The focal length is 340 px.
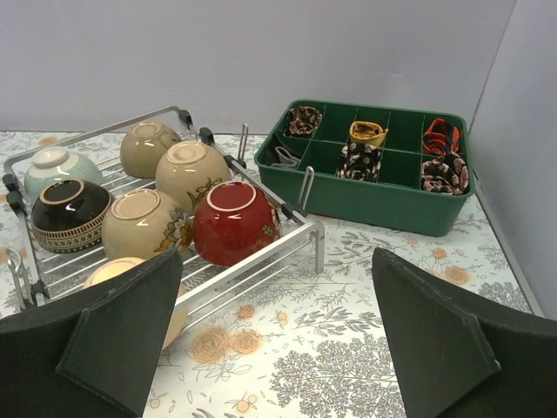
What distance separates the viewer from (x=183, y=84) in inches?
28.10

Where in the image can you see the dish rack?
(262, 262)

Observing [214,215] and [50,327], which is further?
[214,215]

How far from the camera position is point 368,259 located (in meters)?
0.468

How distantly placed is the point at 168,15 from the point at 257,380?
634mm

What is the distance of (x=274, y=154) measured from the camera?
0.552m

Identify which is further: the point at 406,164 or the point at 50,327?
the point at 406,164

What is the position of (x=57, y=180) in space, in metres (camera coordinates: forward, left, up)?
(0.497, 0.325, 0.047)

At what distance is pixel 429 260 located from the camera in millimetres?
461

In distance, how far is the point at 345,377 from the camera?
35.4cm

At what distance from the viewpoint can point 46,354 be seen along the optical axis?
64mm

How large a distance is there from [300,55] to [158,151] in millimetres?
326

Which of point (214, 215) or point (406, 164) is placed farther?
point (406, 164)

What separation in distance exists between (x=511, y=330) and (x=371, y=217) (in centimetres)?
44.8

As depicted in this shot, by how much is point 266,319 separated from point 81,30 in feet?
2.182

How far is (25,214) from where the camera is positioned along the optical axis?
0.475m

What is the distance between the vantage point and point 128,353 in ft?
0.322

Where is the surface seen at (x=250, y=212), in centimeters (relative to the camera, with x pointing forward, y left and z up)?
(39.4, 3.3, 0.0)
